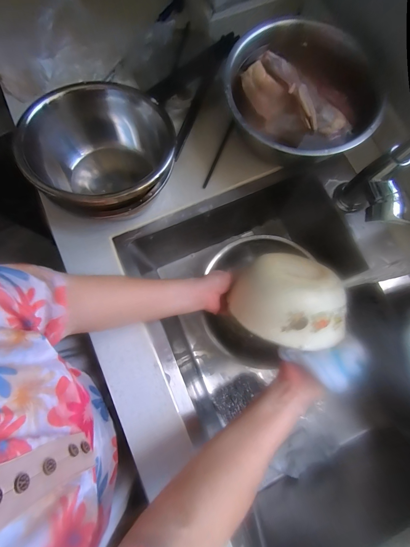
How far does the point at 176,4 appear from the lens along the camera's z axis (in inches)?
18.53

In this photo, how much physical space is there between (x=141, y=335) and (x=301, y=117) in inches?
16.84

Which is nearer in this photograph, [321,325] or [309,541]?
[321,325]

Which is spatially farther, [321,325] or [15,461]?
[321,325]

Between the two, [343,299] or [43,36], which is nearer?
[343,299]

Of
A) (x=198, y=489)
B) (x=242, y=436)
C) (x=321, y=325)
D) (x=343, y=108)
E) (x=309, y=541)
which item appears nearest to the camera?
(x=198, y=489)

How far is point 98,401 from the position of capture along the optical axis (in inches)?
15.07

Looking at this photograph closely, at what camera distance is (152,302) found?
1.146ft

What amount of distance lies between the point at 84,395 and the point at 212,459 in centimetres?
16.4

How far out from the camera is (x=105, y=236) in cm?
41.1

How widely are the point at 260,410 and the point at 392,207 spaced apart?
1.102ft

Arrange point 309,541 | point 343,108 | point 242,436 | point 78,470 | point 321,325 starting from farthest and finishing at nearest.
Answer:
point 309,541 → point 343,108 → point 321,325 → point 242,436 → point 78,470

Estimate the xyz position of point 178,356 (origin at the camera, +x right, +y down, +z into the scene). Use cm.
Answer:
(-6.0, 19.1, 55.9)

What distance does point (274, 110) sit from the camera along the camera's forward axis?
1.319 feet

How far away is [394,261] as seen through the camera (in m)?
0.442

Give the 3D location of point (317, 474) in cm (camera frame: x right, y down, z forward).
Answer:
(23.9, 42.7, 51.5)

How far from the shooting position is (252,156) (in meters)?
0.434

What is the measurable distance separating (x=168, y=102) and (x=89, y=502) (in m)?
0.557

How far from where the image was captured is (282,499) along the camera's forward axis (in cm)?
51.8

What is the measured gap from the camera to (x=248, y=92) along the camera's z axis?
407 millimetres

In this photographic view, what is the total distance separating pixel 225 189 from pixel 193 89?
190 millimetres

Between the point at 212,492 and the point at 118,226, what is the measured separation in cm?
37.8

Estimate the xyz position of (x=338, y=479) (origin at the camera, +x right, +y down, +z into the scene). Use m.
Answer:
(0.276, 0.425, 0.501)
